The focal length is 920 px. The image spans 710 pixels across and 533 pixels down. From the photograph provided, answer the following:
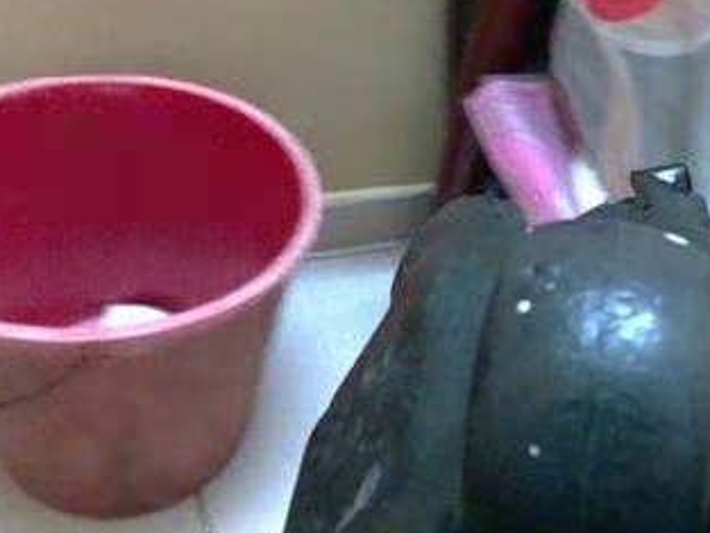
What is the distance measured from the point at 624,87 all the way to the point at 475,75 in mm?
186

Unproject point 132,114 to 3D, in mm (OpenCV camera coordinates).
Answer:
(-176, -123, 762)

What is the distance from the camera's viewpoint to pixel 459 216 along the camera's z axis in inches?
3.29

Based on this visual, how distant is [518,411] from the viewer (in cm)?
5.7

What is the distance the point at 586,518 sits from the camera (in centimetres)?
5.6

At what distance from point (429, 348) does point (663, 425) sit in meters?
0.018

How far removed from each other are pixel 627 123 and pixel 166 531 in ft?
1.653

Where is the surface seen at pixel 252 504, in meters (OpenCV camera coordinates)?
(-0.083, 0.200, 0.824)

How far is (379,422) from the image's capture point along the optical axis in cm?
6.6

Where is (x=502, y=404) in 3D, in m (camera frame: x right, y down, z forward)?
(0.009, 0.009, 0.058)

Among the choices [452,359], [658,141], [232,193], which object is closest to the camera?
[452,359]

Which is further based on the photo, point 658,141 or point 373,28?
point 373,28

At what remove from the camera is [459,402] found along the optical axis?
0.063 meters

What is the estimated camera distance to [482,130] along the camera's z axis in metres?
0.700

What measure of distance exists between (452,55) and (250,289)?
319mm

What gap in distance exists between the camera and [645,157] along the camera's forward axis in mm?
554

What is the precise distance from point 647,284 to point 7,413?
0.693 meters

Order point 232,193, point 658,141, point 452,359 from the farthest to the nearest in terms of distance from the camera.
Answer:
point 232,193 > point 658,141 > point 452,359

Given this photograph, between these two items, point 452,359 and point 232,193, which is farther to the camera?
point 232,193

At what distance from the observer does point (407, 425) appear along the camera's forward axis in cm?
6.4

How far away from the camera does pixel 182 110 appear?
759 mm

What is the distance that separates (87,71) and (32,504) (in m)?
0.355

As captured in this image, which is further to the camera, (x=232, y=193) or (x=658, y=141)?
(x=232, y=193)
